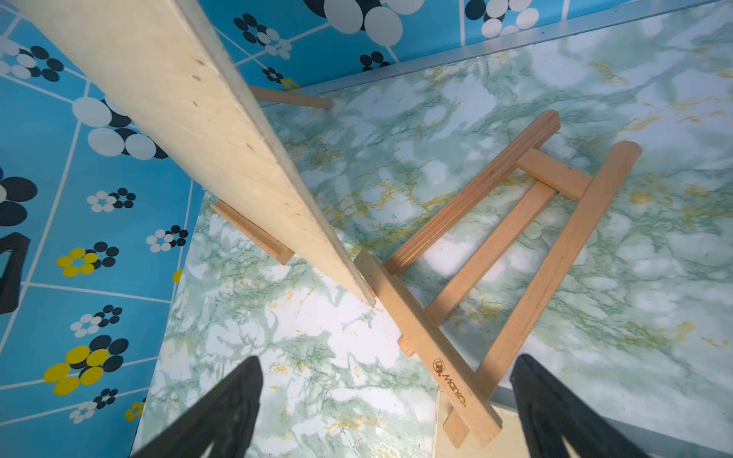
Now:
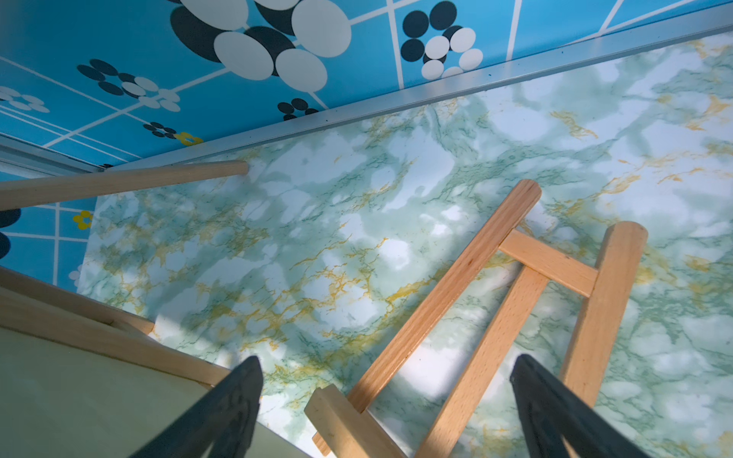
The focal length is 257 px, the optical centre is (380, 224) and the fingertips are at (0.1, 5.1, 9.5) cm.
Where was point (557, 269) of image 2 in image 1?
[558, 176]
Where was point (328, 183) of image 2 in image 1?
[390, 118]
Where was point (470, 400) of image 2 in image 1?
[473, 275]
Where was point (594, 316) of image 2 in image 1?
[581, 211]
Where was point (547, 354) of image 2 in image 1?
[543, 252]
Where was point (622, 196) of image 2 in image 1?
[639, 133]
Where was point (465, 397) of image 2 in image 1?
[469, 272]
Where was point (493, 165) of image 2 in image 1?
[528, 106]
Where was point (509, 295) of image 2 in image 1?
[519, 202]
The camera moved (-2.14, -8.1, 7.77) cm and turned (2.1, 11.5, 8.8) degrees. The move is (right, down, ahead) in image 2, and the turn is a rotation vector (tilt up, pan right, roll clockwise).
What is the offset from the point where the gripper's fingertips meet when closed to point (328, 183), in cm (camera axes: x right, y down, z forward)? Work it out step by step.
In image 1: (390, 118)
Lens distortion: small, but non-square pixels can throw off triangulation
Depth by eye ~ 29.6 cm
Right of the camera ~ -6.0 cm
Down from the camera ~ -4.4 cm
From the fingertips = (right, down, depth) - fingertips = (-6.0, -4.4, 29.6) - (0.1, 5.1, 9.5) = (-6.1, -9.5, 20.1) cm
If I closed now, would that point be between the fingertips? no
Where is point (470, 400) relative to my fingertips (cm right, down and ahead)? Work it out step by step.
In image 1: (473, 275)
Lens distortion: small
Without the rotation = (473, 275) rotated by (-2.1, -11.5, -8.8) degrees = (425, 272)
Parallax in y = 272 - 400 = -128 px
Pixels from centre = 272 - 224 = 48 px
Depth = (focal length * move down - pixels from centre * move ahead) / parallax = (257 * (-8.1) - 48 * 7.77) / (-128) = (-2081.7 - 372.96) / (-128) = -2454.66 / (-128) = 19.2 cm
Right of the camera ~ 6.7 cm
Down from the camera ~ 12.4 cm
From the fingertips = (right, down, depth) - fingertips = (6.7, 12.4, 19.2) - (0.1, 5.1, 9.5) = (6.6, 7.3, 9.7) cm
If I closed now, would that point be between the fingertips? no
